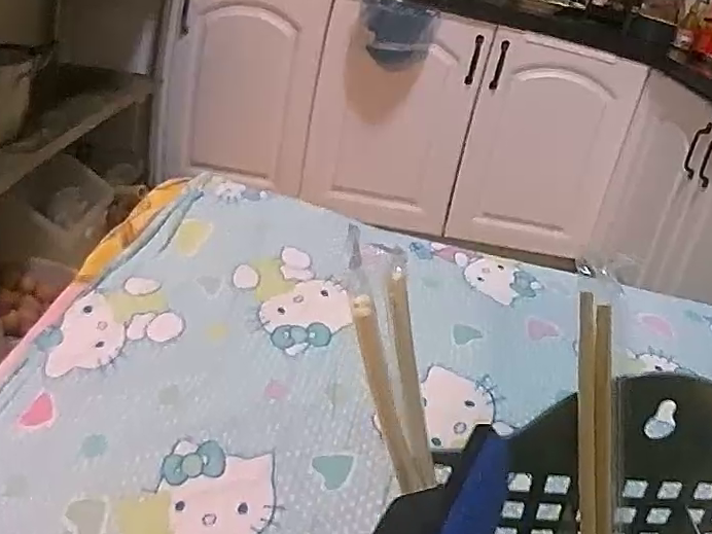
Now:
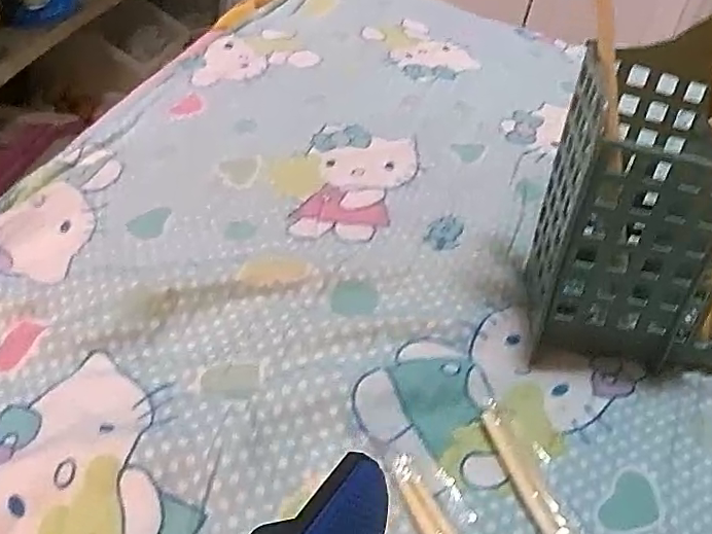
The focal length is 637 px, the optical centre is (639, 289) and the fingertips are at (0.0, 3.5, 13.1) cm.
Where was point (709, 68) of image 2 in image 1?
[571, 462]
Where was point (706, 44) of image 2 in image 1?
[565, 432]
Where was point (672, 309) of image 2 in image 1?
out of view
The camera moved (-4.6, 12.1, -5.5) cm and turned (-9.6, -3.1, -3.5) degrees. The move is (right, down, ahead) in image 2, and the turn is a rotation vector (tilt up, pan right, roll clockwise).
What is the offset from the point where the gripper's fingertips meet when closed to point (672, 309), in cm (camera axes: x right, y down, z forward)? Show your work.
Same point in image 1: out of view, so can't triangulate
Estimated depth ≈ 27.4 cm
Right of the camera = (x - centre x) * depth / focal length = (672 - 639) * 27.4 / 637 = 1.4 cm
Down from the camera = (y - centre y) * depth / focal length = (309 - 289) * 27.4 / 637 = 0.9 cm
From the fingertips = (right, down, depth) - fingertips = (1.4, 0.9, 27.4) - (0.0, 3.5, 13.1) = (1.4, -2.6, 14.3) cm
Between the fingers? no
